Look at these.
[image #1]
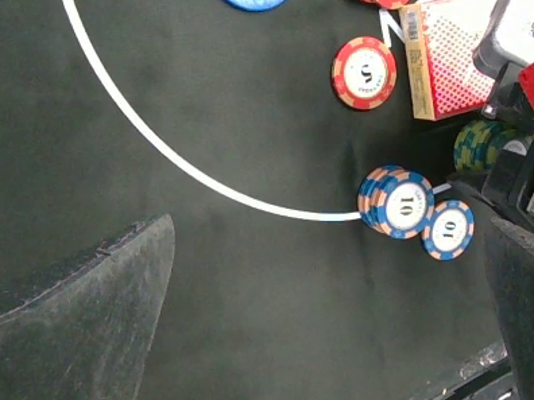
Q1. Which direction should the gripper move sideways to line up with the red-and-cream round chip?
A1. Right

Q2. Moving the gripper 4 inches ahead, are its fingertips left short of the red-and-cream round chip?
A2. Yes

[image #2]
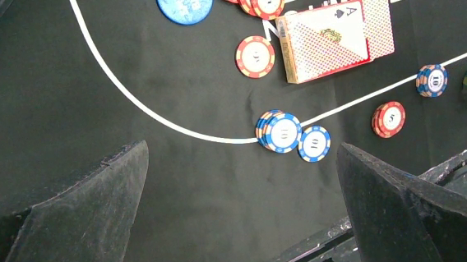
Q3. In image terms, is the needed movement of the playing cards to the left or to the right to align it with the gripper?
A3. Left

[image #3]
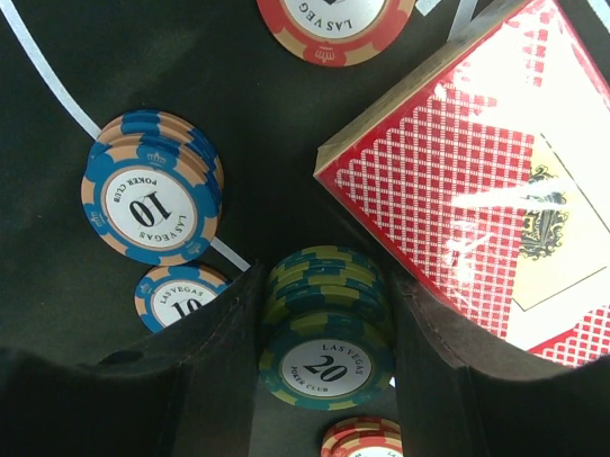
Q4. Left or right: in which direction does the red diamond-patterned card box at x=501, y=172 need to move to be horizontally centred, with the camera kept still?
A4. Left

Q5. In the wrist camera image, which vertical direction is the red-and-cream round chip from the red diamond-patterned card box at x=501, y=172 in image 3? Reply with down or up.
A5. Up

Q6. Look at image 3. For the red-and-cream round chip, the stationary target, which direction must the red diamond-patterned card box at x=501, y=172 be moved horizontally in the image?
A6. Left

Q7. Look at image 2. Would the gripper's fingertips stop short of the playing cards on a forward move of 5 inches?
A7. Yes

